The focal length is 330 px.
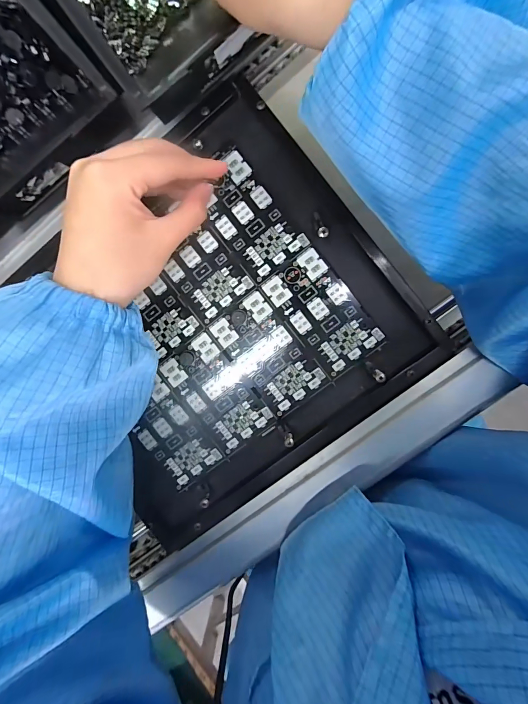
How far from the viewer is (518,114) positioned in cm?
14.3

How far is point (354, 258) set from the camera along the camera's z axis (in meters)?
0.261

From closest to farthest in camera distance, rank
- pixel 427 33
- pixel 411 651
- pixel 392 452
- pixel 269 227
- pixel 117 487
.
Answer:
pixel 427 33
pixel 411 651
pixel 117 487
pixel 269 227
pixel 392 452

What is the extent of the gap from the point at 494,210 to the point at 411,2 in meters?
0.117

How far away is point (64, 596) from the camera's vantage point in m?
0.218

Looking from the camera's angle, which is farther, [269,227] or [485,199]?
[269,227]

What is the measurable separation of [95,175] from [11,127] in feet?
0.499

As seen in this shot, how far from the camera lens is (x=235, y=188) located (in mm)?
256

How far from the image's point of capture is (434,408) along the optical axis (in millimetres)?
282

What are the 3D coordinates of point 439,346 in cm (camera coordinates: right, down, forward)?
(13.6, -0.7, 26.2)

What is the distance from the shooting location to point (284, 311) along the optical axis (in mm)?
275

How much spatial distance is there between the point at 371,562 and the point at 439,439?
10.7cm

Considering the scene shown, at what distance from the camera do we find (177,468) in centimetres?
31.5

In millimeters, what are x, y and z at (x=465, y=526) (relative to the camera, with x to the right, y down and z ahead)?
(116, 97, 209)

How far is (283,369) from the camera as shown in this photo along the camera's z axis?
0.286m

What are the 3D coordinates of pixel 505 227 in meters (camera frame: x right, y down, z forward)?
(0.148, -0.078, 0.197)

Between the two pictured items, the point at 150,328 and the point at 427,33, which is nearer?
the point at 427,33

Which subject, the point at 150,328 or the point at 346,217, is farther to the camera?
the point at 150,328

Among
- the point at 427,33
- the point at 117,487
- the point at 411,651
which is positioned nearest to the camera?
the point at 427,33

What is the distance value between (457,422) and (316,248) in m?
0.179

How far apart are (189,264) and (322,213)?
11.6 centimetres

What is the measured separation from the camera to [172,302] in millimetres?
281

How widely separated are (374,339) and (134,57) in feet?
0.898
